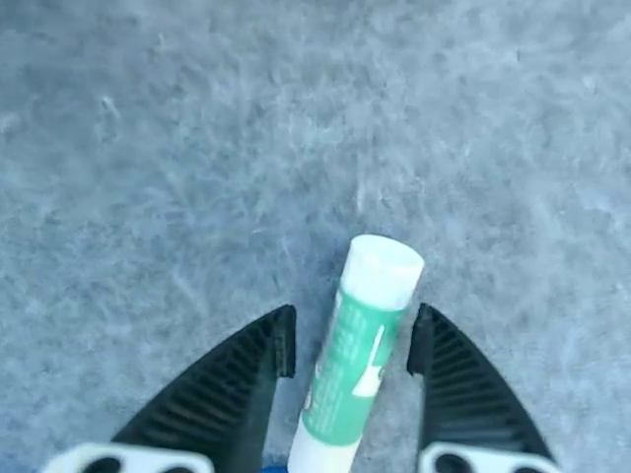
In this image, the depth of the surface at (201, 420) is roughly 0.085 metres.
The depth of the glue stick near (359, 355) is 0.118 metres.
Relative to the camera, the surface at (111, 304) sits at a depth of 0.137 metres.
In the real scene, the surface at (611, 254) and the glue stick near (359, 355) are separated by 0.077 metres, point to point.
The picture puts the surface at (100, 161) at a depth of 0.122 metres.
